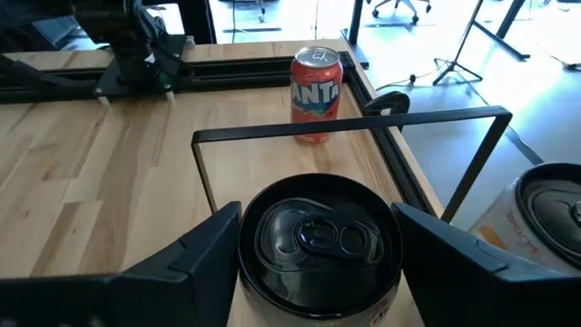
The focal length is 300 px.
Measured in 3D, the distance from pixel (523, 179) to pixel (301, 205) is 9.3 centimeters.
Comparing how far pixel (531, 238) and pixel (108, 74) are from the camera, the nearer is pixel (531, 238).
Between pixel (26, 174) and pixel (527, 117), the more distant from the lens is pixel (527, 117).
